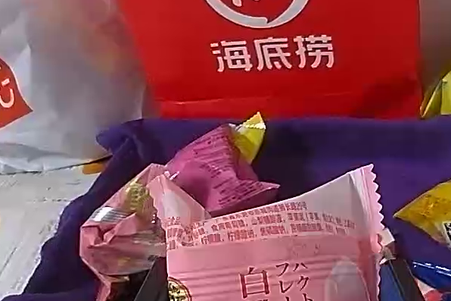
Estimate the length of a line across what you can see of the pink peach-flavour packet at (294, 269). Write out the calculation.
Real size ≈ 5.2 cm
Edge pixels: (168, 283), (378, 261)
Size in pixels = sqrt((378 - 168)^2 + (283 - 261)^2) = 211 px
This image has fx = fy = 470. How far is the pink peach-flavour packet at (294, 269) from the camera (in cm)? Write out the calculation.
Depth = focal length * real size / size in pixels = 470 * 5.2 / 211 = 11.6 cm
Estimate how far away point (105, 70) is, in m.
0.390
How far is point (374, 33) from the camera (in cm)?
32.2
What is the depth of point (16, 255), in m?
0.345
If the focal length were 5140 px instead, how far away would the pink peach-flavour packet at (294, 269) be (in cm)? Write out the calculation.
Depth = focal length * real size / size in pixels = 5140 * 5.2 / 211 = 126.7 cm
